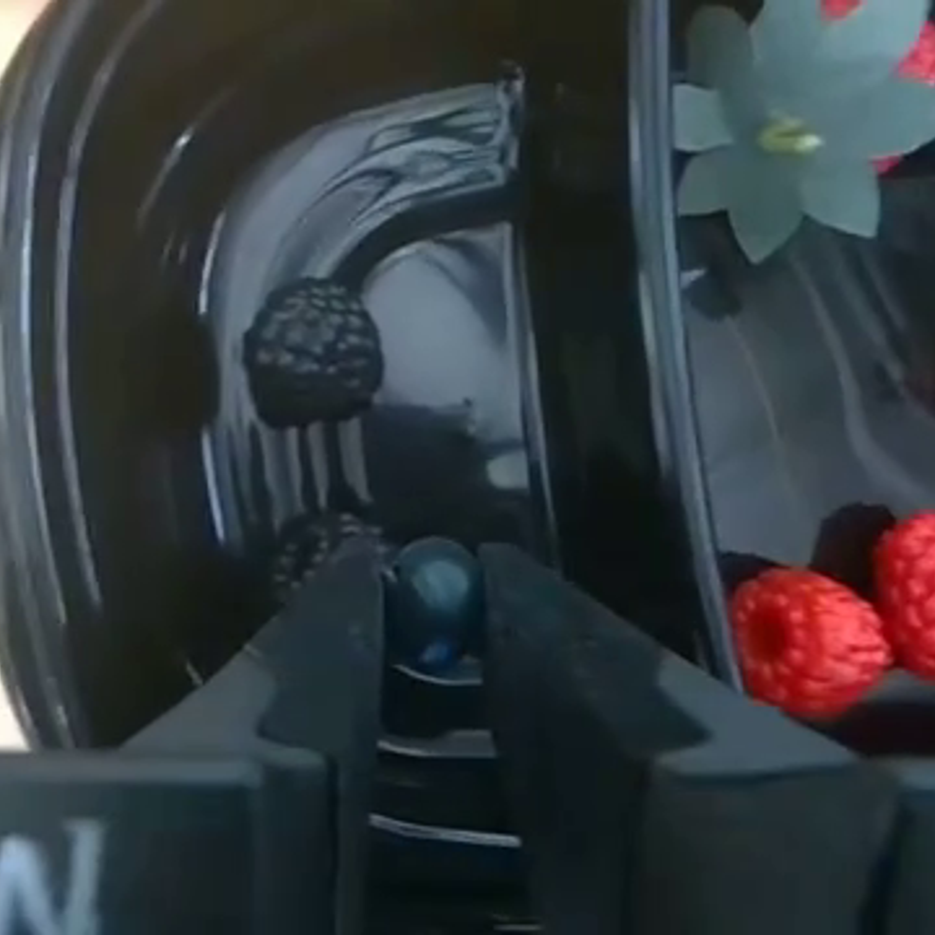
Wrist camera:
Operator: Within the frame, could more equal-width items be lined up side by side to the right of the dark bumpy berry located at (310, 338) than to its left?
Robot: Yes
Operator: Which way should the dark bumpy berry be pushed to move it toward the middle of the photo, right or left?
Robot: Right
